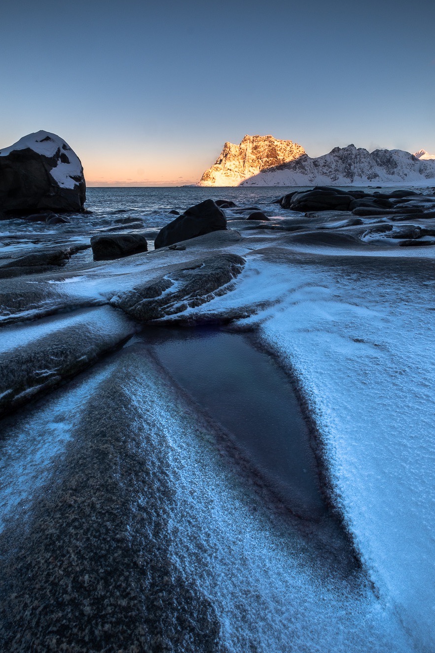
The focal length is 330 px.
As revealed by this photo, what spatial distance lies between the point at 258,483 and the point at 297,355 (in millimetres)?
1187

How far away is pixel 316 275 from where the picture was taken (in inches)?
163

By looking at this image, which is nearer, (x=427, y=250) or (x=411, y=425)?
(x=411, y=425)

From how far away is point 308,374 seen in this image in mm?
2326

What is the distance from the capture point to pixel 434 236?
7395mm

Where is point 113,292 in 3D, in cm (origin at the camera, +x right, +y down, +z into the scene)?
(-131, -43, 400)

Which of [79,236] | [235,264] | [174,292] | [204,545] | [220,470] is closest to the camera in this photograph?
[204,545]

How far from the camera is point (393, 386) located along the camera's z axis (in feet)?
6.49

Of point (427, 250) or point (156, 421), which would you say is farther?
point (427, 250)

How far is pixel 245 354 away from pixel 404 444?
1.48m

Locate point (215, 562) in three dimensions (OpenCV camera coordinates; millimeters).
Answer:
(-9, 872, 1229)

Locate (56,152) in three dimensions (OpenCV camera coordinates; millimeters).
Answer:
(-10283, -11122, 20147)

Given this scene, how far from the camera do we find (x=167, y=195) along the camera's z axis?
207 ft

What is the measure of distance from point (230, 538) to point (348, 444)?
2.48 ft

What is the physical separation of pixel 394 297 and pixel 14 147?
23.3 metres

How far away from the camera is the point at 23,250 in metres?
9.03

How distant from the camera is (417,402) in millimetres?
1822

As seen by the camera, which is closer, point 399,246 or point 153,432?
point 153,432

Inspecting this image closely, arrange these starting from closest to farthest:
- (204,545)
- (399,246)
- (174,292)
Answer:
(204,545)
(174,292)
(399,246)

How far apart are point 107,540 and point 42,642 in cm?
32

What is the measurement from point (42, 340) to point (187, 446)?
65.6 inches

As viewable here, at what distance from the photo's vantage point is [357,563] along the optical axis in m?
1.25

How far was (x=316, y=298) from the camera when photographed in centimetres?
356
